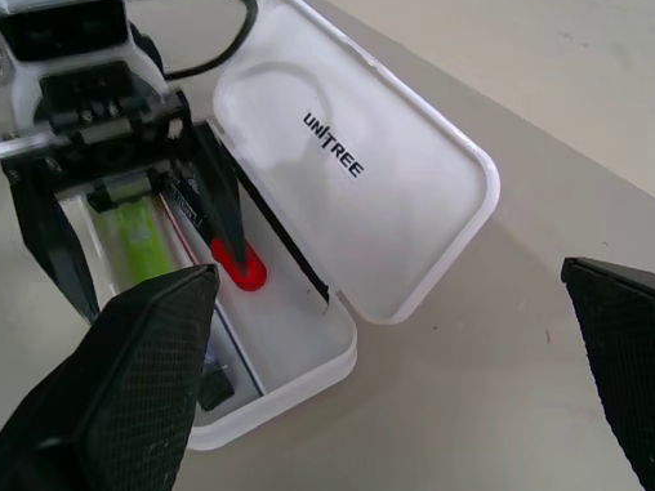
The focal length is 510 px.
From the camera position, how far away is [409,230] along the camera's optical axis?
0.215 metres

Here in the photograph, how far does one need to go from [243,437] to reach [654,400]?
0.558 feet

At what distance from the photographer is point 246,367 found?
22.7 cm

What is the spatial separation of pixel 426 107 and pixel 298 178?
3.21 inches

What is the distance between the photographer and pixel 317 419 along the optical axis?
212mm

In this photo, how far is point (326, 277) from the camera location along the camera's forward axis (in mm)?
249

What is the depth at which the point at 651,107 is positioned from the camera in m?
0.353

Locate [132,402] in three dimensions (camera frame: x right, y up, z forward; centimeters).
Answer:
(-2.4, -2.0, 6.5)

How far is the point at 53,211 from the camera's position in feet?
0.647

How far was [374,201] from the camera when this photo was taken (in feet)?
0.753

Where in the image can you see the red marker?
(241, 271)

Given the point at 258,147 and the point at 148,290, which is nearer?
the point at 148,290

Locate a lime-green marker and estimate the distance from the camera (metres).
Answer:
(137,233), 0.259 metres

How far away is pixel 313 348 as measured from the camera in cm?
23.1

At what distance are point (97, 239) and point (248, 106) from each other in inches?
4.31

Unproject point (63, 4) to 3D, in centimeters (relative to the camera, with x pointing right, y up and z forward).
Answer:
(-8.2, 7.5, 16.1)

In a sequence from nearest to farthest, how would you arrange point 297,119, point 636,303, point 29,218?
point 636,303 < point 29,218 < point 297,119

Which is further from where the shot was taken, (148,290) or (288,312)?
(288,312)

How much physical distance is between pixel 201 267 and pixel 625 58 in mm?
432
